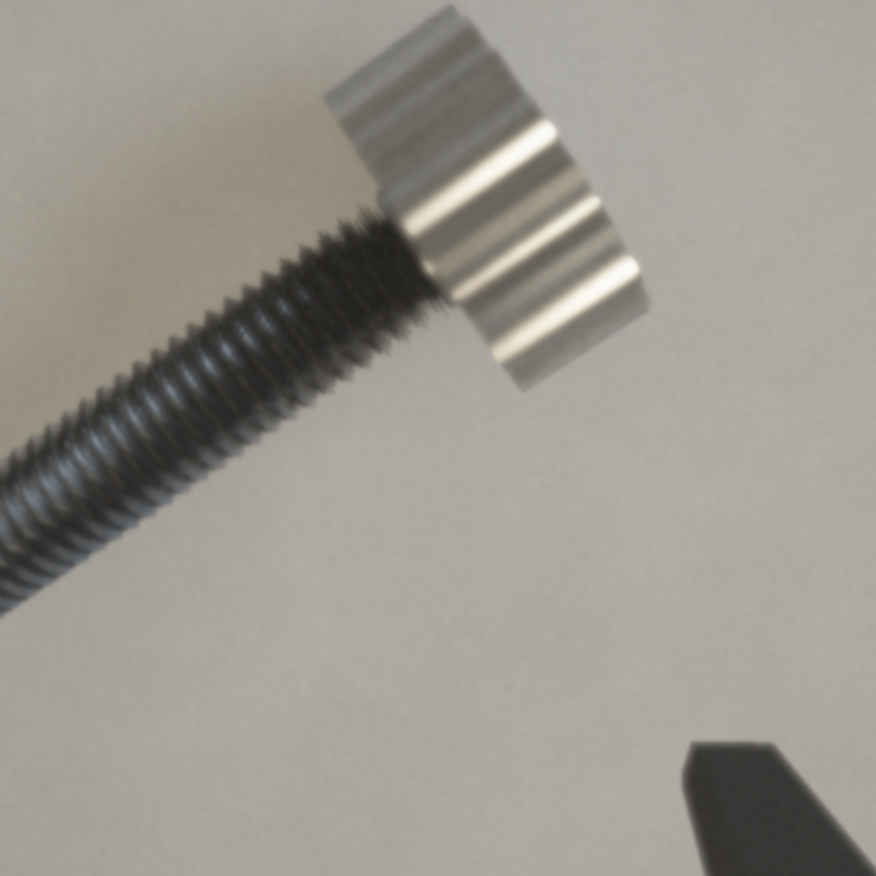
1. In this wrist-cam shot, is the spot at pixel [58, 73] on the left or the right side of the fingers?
left
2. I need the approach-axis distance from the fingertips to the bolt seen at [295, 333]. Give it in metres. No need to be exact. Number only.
0.04
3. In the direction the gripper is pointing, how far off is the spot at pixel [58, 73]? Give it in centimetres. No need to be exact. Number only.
7
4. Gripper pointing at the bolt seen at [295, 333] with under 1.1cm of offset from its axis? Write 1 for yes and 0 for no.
0
